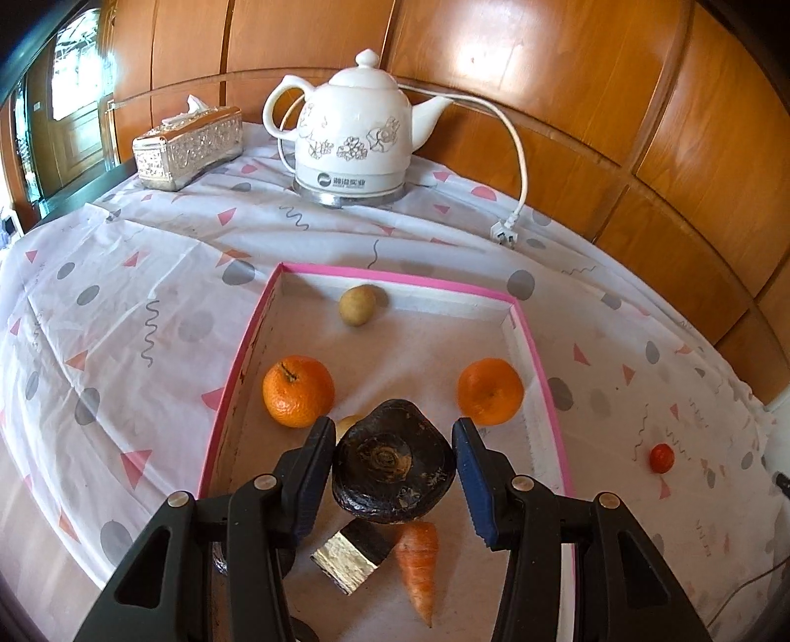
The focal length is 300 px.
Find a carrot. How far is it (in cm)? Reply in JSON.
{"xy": [420, 563], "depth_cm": 11.4}
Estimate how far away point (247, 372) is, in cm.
16.5
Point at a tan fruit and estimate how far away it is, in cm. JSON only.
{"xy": [357, 305], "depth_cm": 20.7}
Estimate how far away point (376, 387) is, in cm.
19.0
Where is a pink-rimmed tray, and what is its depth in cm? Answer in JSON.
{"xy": [390, 279], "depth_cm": 22.2}
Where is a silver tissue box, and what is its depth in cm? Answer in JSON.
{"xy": [188, 148], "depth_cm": 30.3}
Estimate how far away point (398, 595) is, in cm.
11.5
